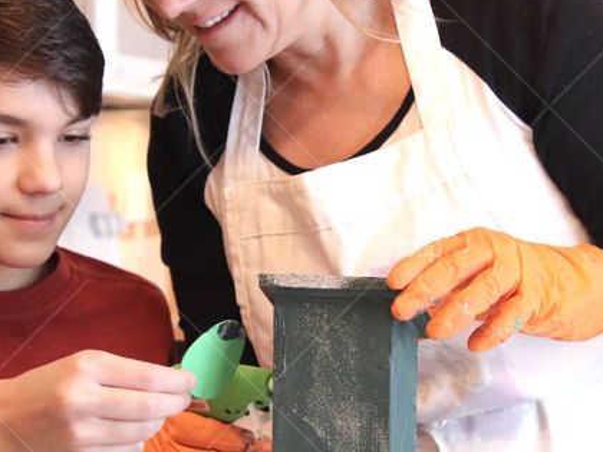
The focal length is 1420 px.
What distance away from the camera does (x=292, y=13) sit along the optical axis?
4.15 feet

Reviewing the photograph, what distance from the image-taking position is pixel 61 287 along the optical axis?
1579 mm

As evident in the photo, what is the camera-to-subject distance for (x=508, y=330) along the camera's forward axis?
107 cm

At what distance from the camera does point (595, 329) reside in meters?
1.13

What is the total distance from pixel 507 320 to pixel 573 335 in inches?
3.2

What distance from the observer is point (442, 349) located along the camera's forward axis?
1306mm

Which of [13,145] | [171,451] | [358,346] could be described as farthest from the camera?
[13,145]

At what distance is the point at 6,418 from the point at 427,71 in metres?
0.52

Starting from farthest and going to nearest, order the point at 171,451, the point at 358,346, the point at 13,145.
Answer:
the point at 13,145 > the point at 171,451 > the point at 358,346

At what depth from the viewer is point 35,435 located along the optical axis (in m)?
1.01

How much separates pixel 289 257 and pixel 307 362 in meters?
0.36

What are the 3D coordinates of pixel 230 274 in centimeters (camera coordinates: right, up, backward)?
(-7, -5, -148)

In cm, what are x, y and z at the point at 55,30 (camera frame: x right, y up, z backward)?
(-25, 20, -147)

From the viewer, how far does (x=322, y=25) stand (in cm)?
134

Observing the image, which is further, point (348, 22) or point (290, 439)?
point (348, 22)

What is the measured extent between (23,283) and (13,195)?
0.54 ft

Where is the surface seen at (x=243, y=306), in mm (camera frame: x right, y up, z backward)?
(-57, -80, -1414)

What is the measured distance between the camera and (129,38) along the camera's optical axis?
2748 mm

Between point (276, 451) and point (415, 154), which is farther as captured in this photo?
point (415, 154)

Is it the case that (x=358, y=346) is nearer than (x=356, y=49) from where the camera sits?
Yes

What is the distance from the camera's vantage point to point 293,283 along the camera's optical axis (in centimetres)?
103

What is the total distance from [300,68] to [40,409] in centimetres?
53

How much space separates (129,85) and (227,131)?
1375 millimetres
